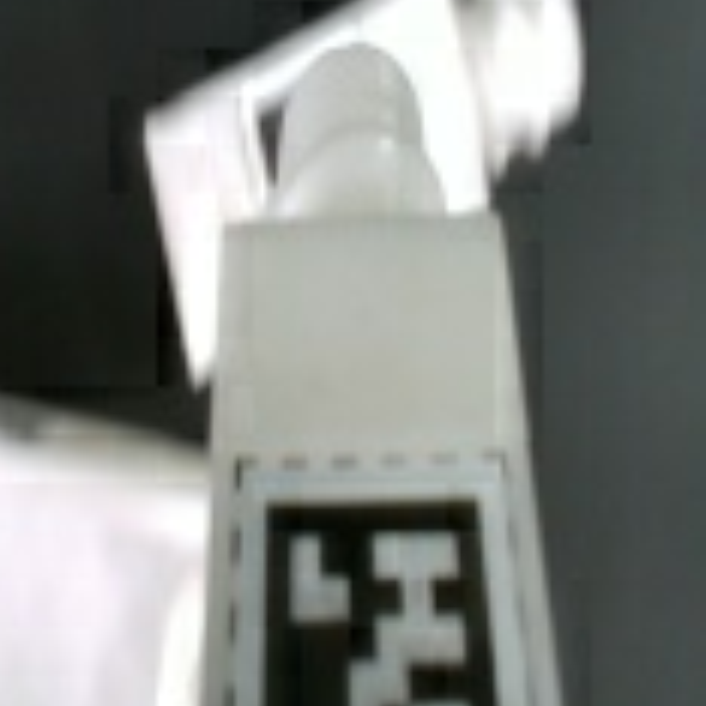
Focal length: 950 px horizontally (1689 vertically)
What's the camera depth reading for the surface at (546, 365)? 22.8 cm.
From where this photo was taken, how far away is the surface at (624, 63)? 23.2 cm.
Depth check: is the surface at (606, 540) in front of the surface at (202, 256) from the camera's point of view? No.
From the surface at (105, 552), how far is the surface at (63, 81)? 6.0 cm.
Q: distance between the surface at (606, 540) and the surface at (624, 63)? 6.4 cm.
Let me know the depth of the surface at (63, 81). 21.2 cm.
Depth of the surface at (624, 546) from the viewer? 23.1 cm.
